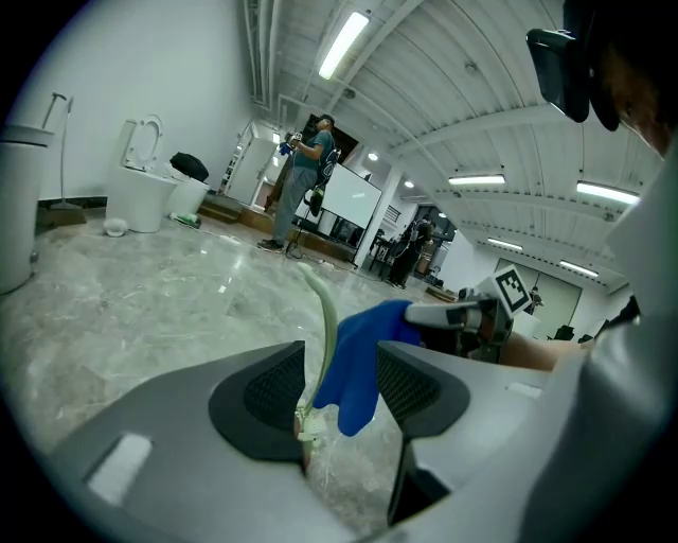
the depth at the person @ (307, 170)?
1.59 meters.
What distance separates pixel (398, 125) from the camera?
2.21 meters.
Is it pixel (219, 338) or pixel (307, 293) that's farther from the camera?
Pixel (307, 293).
Check whether the distance from the camera to pixel (293, 233) exceeds 1.7 meters. Reply YES or NO.
YES.
Of pixel (299, 198) and pixel (305, 301), which has the smaller depth?
Pixel (305, 301).
Checking: how far is the person @ (307, 170) from pixel (219, 338)?
1.75 meters.
Taking depth into account, what's the distance between pixel (305, 301) and pixel (221, 149)?
3.96 meters.
What's the z-distance of pixel (221, 149) from the camera?
2.50 meters.
